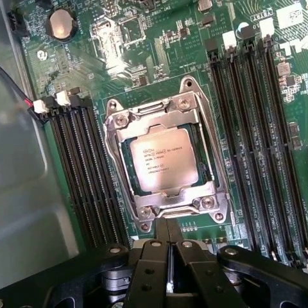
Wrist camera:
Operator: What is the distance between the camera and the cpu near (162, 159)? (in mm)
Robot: around 177 mm
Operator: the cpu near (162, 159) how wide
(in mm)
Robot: around 44 mm
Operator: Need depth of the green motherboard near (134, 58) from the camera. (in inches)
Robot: around 7.0 in
